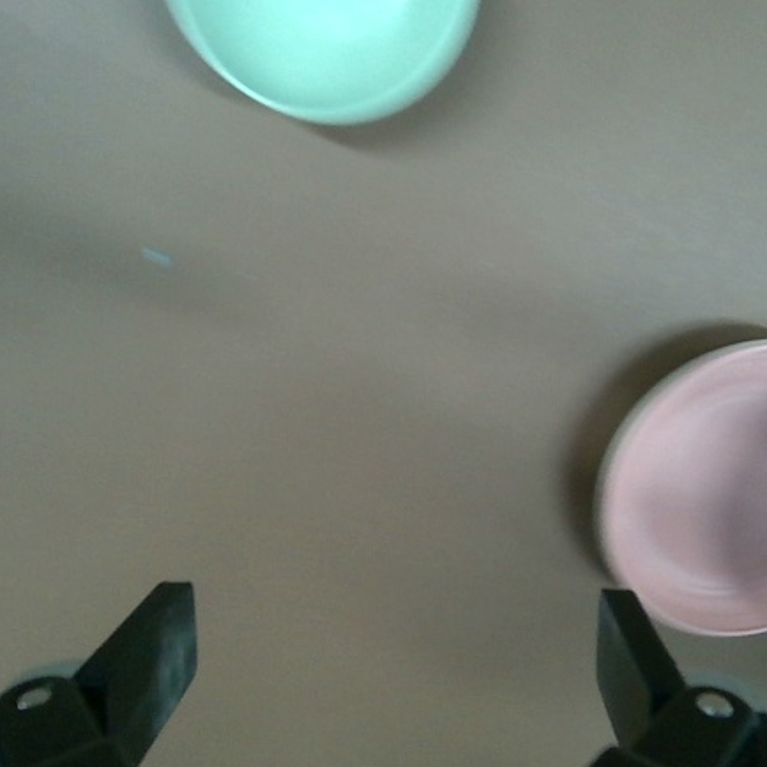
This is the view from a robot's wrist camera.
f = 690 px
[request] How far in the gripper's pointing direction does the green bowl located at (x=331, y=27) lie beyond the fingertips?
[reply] Approximately 19.3 centimetres.
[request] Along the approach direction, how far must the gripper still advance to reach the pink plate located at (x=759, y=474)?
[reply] Approximately 27.1 centimetres.
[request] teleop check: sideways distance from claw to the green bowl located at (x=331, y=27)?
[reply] 4.4 centimetres to the left.
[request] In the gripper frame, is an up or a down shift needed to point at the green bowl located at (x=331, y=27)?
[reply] Up.
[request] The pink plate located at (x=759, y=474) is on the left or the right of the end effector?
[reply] Right.
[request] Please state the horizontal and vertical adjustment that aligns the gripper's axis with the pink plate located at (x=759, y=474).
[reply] 21.4 centimetres to the right; 3.1 centimetres down.
